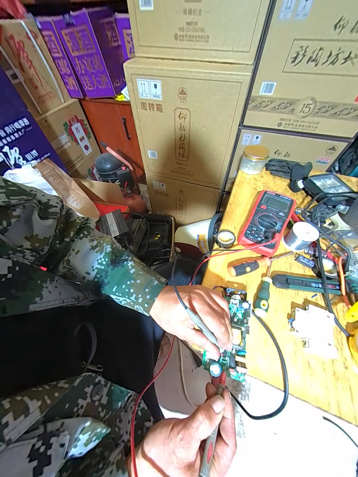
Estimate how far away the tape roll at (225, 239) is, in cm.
41.4
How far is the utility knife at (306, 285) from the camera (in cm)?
34.3
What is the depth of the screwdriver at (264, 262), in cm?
37.0
